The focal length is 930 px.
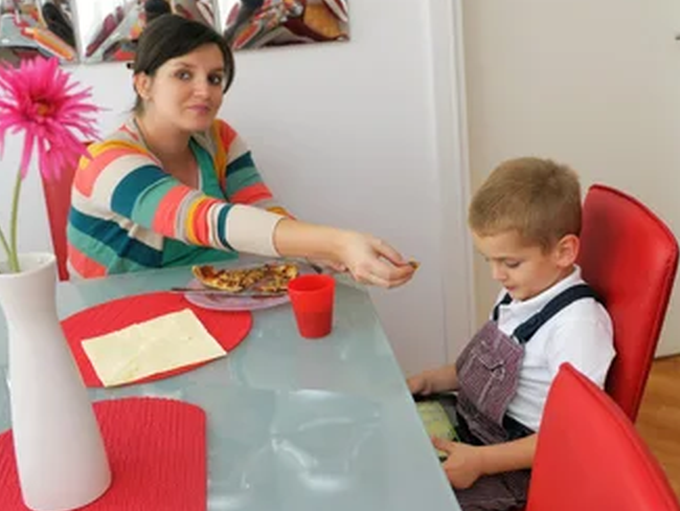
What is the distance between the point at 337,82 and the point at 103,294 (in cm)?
93

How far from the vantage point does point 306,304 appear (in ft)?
4.77

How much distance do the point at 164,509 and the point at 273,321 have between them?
53 cm

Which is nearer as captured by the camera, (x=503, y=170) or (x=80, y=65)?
(x=503, y=170)

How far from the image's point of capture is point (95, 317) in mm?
1618

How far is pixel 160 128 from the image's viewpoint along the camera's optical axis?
74.5 inches

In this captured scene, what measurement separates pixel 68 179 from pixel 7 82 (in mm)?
1118

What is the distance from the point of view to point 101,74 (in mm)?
2307

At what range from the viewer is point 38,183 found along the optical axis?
2.35m

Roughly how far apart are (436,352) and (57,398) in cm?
171

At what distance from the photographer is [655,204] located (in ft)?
9.17

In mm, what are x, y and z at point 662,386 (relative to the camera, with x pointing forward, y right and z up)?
(2777, 977, -397)

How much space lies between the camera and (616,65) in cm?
263

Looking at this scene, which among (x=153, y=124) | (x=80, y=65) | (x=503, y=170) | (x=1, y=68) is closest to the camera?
(x=1, y=68)

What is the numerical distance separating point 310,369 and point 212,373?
145 mm

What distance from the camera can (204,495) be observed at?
1.08 metres

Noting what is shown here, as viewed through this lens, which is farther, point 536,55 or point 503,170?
point 536,55

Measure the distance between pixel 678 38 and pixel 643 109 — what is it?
22 cm

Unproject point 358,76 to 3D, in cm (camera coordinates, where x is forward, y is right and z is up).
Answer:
(239, 5, 46)

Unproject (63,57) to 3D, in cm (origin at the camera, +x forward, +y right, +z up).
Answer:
(228, -66, 48)

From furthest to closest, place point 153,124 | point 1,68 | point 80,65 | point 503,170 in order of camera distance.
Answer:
point 80,65 → point 153,124 → point 503,170 → point 1,68

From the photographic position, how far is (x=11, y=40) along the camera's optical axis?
88.3 inches

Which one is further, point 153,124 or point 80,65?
point 80,65
